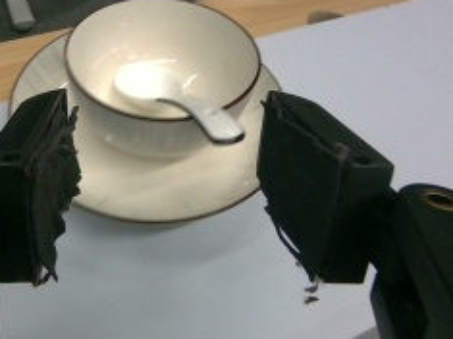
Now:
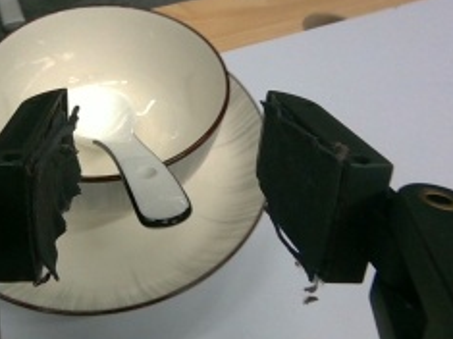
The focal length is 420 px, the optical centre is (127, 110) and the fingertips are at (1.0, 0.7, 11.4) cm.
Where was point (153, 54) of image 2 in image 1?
[194, 37]
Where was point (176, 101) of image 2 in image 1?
[213, 75]
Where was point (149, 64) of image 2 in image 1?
[190, 45]
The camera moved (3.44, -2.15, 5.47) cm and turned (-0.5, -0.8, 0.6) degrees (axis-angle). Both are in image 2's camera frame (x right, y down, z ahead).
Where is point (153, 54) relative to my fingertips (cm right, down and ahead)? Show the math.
Same point in image 1: (194, 37)
Lens distortion: small
Corrected for the turn = (194, 37) rotated by (0.5, 0.8, -0.6) degrees = (199, 32)
Parallax in x = 199 - 153 = 46 px
Pixels from centre = 199 - 127 = 72 px
Depth = (focal length * move right - pixels from centre * move ahead) / parallax = (420 * 3.44 - 72 * 5.47) / 46 = (1444.8 - 393.84) / 46 = 1050.96 / 46 = 22.8 cm
Right of the camera = (x - centre x) * depth / focal length = (153 - 127) * 22.8 / 420 = 1.4 cm
Down from the camera = (y - centre y) * depth / focal length = (54 - 110) * 22.8 / 420 = -3.0 cm
From the fingertips = (right, down, depth) - fingertips = (1.4, -3.0, 22.8) - (1.0, 0.7, 11.4) = (0.4, -3.7, 11.4) cm
Would the fingertips close on that exact spot? no
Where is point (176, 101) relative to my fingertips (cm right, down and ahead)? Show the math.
Same point in image 1: (213, 75)
Lens distortion: small
Corrected for the turn = (213, 75) rotated by (0.5, 0.8, -0.6) degrees = (219, 70)
Parallax in x = 219 - 176 = 43 px
Pixels from centre = 219 - 127 = 92 px
Depth = (focal length * move right - pixels from centre * move ahead) / parallax = (420 * 3.44 - 92 * 5.47) / 43 = (1444.8 - 503.24) / 43 = 941.56 / 43 = 21.9 cm
Right of the camera = (x - centre x) * depth / focal length = (176 - 127) * 21.9 / 420 = 2.6 cm
Down from the camera = (y - centre y) * depth / focal length = (101 - 110) * 21.9 / 420 = -0.5 cm
From the fingertips = (right, down, depth) - fingertips = (2.6, -0.5, 21.9) - (1.0, 0.7, 11.4) = (1.6, -1.2, 10.5) cm
Would the fingertips close on that exact spot? no
